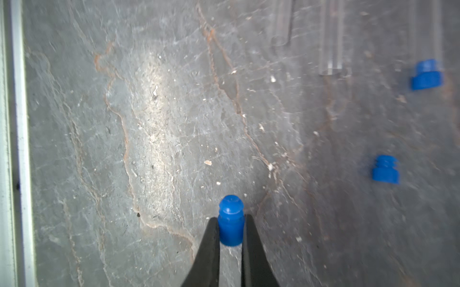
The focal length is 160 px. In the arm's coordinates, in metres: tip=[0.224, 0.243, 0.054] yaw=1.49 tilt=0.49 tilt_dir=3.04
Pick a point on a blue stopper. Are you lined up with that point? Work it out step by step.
Blue stopper: at (230, 219)
Where the gripper would land: (227, 230)
Error right in the picture: about 0.001 m
Error up in the picture: about 0.009 m
Picture right, in the arm's axes = (cos(yaw), sin(yaw)) = (cos(1.49), sin(1.49)) = (0.081, 0.997)
Picture up, in the arm's axes = (-sin(yaw), cos(yaw)) = (-0.997, 0.081)
Move = error right * picture right + error up * picture up = 0.001 * (0.081, 0.997) + 0.009 * (-0.997, 0.081) = (-0.009, 0.002) m
Target = tip + move = (0.224, 0.243) + (-0.009, 0.002) = (0.215, 0.245) m
Distance to move = sqrt((-0.009)^2 + 0.002^2) = 0.009 m
Lined up (within 0.02 m)? 0.009 < 0.02, so yes
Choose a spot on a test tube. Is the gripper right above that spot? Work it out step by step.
Test tube: at (331, 44)
Where the gripper would land: (227, 230)
Error right in the picture: about 0.090 m
Error up in the picture: about 0.130 m
Picture right, in the arm's axes = (cos(yaw), sin(yaw)) = (cos(1.49), sin(1.49)) = (0.081, 0.997)
Picture up, in the arm's axes = (-sin(yaw), cos(yaw)) = (-0.997, 0.081)
Move = error right * picture right + error up * picture up = 0.090 * (0.081, 0.997) + 0.130 * (-0.997, 0.081) = (-0.122, 0.100) m
Target = tip + move = (0.224, 0.243) + (-0.122, 0.100) = (0.102, 0.343) m
Distance to move = sqrt((-0.122)^2 + 0.100^2) = 0.158 m
Lined up (within 0.02 m)? 0.158 >= 0.02, so no
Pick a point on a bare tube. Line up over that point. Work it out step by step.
Bare tube: at (285, 18)
Where the gripper would land: (227, 230)
Error right in the picture: about 0.049 m
Error up in the picture: about 0.150 m
Picture right, in the arm's axes = (cos(yaw), sin(yaw)) = (cos(1.49), sin(1.49)) = (0.081, 0.997)
Picture up, in the arm's axes = (-sin(yaw), cos(yaw)) = (-0.997, 0.081)
Move = error right * picture right + error up * picture up = 0.049 * (0.081, 0.997) + 0.150 * (-0.997, 0.081) = (-0.146, 0.061) m
Target = tip + move = (0.224, 0.243) + (-0.146, 0.061) = (0.078, 0.304) m
Distance to move = sqrt((-0.146)^2 + 0.061^2) = 0.158 m
Lined up already (within 0.02 m)? 0.158 >= 0.02, so no
